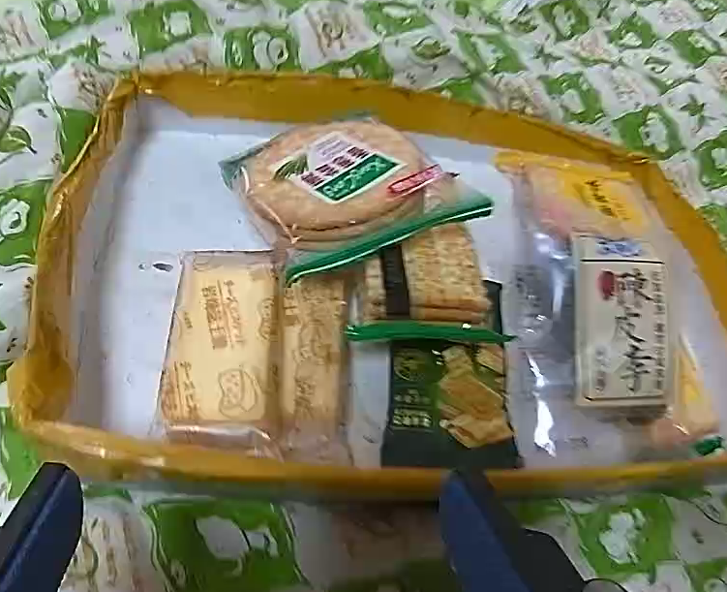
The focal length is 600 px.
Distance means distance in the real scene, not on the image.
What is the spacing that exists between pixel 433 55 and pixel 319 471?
0.254 metres

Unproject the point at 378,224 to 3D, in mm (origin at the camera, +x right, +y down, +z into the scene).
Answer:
(6, -27, 224)

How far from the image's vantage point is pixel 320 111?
0.285m

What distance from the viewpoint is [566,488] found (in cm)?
18.0

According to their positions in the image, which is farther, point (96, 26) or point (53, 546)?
point (96, 26)

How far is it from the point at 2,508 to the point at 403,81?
0.956 ft

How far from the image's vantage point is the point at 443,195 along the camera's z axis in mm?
240

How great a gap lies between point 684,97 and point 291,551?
0.373 metres

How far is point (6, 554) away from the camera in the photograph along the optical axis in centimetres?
7.2

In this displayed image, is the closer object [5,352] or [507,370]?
[5,352]

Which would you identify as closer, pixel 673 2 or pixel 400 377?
pixel 400 377

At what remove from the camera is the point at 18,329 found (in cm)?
19.3

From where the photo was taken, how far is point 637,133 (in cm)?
35.1

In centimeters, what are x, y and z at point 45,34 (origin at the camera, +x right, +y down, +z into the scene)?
(-18.7, -16.3, 29.8)

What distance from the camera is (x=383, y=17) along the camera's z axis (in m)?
0.329

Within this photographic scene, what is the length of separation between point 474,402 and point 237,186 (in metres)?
0.143

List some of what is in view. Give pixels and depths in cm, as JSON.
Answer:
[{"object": "shallow yellow-rimmed tray", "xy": [718, 265], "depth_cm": 26.5}, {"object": "white-labelled packet", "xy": [629, 328], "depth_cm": 20.2}, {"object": "round cracker pack", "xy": [331, 178], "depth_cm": 23.3}, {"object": "dark green cracker pack", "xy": [450, 396], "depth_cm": 21.7}]

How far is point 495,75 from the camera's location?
1.098 ft
